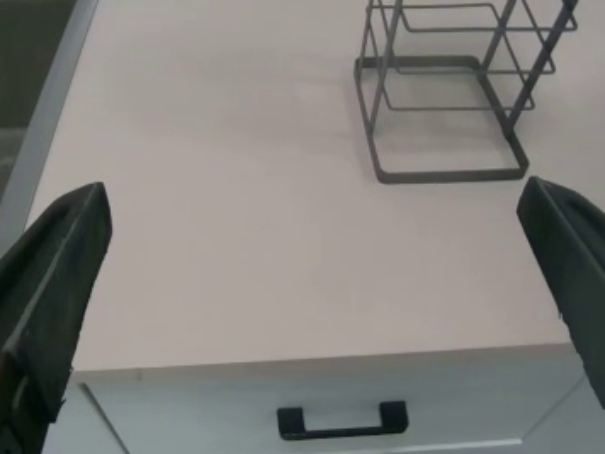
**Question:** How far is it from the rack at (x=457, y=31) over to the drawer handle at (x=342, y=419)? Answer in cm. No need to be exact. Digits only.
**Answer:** 40

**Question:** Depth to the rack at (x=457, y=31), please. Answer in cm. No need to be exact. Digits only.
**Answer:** 58

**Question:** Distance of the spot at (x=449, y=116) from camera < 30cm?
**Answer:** No.

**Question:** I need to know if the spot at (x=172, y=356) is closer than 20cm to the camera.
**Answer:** No.

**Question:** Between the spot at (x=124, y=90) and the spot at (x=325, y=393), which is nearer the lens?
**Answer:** spot at (x=325, y=393)

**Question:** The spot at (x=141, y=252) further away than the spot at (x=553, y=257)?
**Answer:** Yes.

